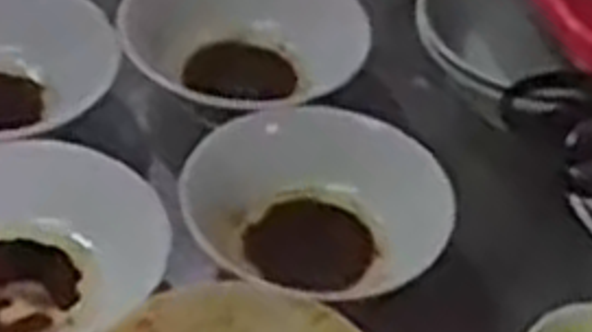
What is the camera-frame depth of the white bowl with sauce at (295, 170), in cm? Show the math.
Opposite edges: (179, 202), (457, 202)
Real size across the line of sight ≈ 15.8 cm
Apparent size = 457 - 179 = 278 px
Focal length ≈ 1510 px
Distance = focal length · real size / apparent size = 1510 · 15.8 / 278 = 85.8 cm
